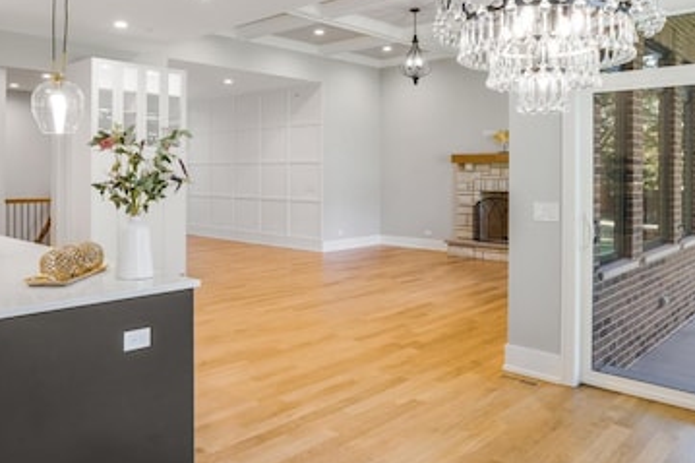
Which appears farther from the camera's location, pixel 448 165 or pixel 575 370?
pixel 448 165

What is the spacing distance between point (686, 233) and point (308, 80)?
6467 mm

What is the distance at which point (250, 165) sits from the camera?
35.4 feet

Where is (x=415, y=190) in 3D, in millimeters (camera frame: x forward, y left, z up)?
(10246, -1129, 737)

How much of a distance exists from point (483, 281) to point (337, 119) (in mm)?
3935

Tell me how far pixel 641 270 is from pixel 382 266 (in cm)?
450

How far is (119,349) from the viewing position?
241 cm

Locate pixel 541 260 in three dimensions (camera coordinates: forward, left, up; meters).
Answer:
(4.17, -1.29, -0.17)

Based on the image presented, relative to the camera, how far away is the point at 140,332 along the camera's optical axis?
247cm

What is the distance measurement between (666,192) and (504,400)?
1721 mm

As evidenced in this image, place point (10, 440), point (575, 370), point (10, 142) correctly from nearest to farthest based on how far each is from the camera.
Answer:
1. point (10, 440)
2. point (575, 370)
3. point (10, 142)

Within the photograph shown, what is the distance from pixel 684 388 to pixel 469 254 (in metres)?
5.37

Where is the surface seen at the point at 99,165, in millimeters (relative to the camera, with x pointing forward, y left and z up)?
(6466, 2849, 760)

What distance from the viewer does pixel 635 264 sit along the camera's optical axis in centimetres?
423

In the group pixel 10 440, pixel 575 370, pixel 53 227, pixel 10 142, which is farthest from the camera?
pixel 10 142

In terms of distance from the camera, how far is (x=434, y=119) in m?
9.88

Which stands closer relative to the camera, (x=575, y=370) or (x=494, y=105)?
(x=575, y=370)

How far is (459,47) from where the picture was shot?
113 inches

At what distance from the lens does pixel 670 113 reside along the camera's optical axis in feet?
12.6

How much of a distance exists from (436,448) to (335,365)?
1.29 metres

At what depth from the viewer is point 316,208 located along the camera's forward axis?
32.2 feet

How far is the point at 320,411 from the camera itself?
11.6 feet

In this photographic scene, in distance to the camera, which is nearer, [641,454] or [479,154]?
[641,454]
